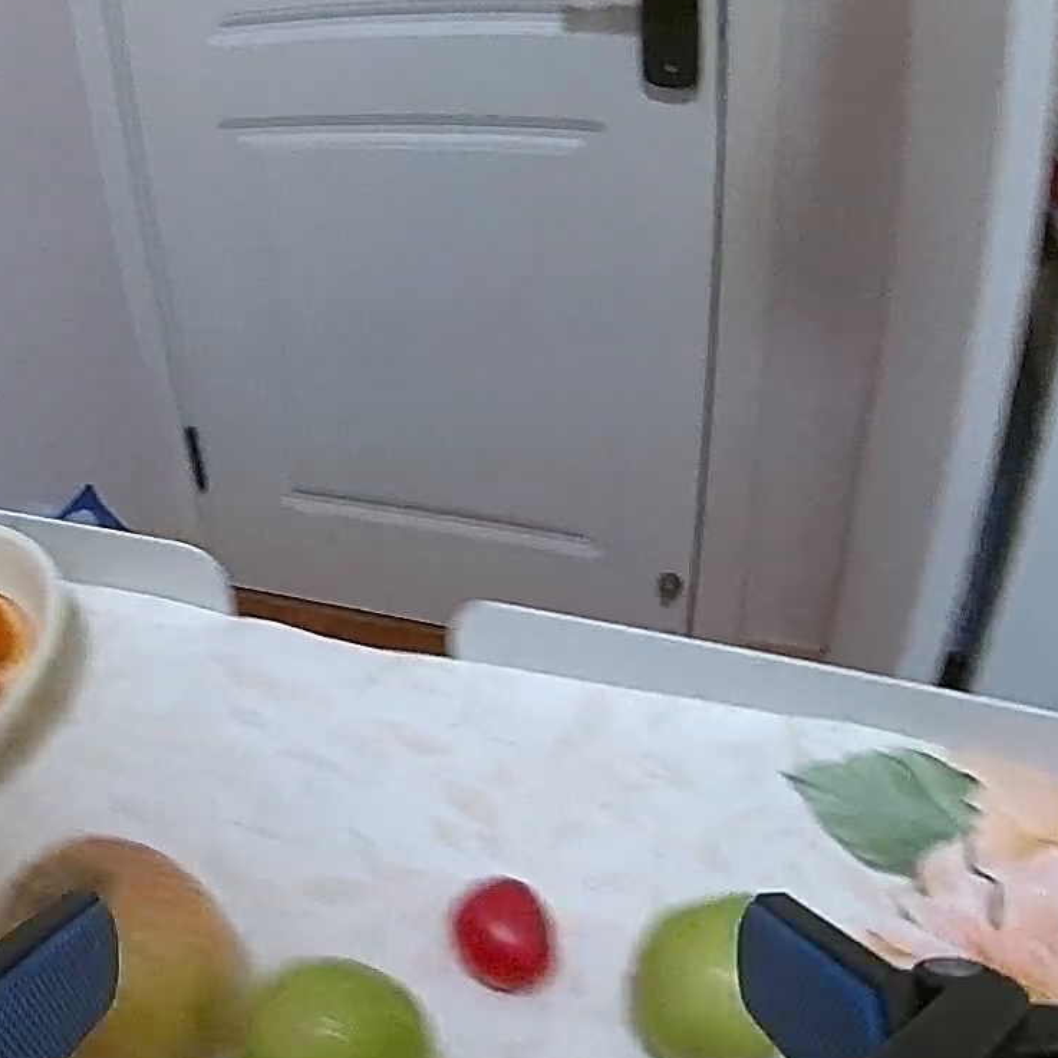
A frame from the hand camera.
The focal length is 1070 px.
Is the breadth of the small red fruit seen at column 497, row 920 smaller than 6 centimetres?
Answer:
Yes.
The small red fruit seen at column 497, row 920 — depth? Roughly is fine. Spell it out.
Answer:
Thirty-one centimetres.
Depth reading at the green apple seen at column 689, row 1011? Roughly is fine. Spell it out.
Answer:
Twenty-seven centimetres.
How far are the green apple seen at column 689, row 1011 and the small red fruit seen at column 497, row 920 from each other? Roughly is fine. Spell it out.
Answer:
Seven centimetres.
